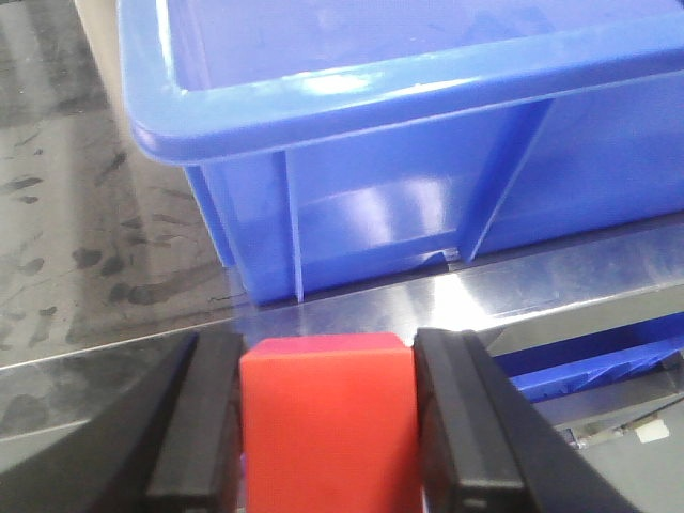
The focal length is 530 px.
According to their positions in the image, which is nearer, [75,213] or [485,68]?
[485,68]

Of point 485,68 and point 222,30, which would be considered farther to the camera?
point 222,30

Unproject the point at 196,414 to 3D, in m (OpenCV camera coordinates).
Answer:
(-0.021, 0.029, 0.085)

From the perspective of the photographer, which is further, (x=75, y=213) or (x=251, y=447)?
(x=75, y=213)

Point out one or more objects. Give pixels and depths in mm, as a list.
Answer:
- red cube (327, 421): 100 mm
- steel bench (95, 266): 309 mm

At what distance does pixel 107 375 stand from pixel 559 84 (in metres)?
0.236

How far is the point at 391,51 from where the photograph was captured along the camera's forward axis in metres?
0.402

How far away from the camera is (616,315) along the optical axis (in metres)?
0.294

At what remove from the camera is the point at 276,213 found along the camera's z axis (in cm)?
22.6

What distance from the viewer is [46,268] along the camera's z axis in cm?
30.9

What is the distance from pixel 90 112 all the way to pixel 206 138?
0.884ft

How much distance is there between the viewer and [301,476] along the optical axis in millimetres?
100

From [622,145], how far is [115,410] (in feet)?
0.805

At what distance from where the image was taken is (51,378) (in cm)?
26.2

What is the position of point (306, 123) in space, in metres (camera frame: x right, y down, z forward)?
(-0.007, -0.034, 0.160)

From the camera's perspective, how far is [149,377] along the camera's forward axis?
3.65 inches

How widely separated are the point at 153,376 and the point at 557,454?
65 mm

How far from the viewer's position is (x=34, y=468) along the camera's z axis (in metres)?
0.067
